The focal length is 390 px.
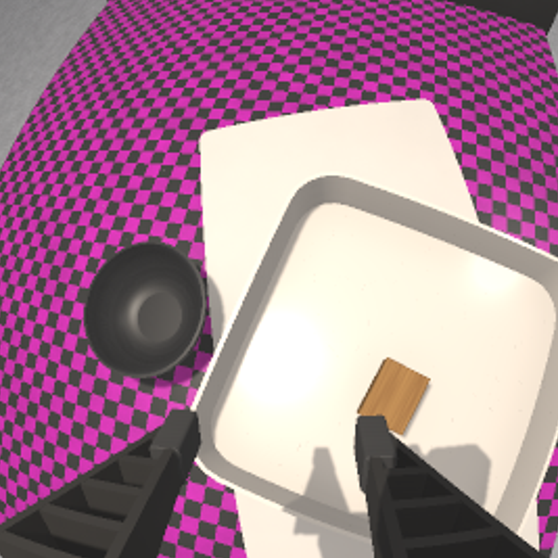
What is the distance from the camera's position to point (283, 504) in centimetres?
28.1

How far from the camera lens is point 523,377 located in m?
0.329

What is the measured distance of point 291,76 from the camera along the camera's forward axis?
0.481 metres

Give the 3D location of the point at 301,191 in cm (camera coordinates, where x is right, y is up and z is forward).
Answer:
(2.2, 8.4, 36.5)

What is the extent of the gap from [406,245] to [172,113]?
0.354 metres

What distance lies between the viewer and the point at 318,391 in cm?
35.5

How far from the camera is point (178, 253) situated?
37.0 cm

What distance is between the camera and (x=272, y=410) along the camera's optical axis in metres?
0.355

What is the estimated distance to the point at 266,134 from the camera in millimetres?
453

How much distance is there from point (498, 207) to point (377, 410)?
10.60 inches

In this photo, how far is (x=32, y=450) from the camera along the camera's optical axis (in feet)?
1.232

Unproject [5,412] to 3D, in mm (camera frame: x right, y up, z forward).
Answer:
(-358, -167, 394)

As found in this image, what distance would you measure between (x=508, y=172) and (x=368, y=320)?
0.847 feet
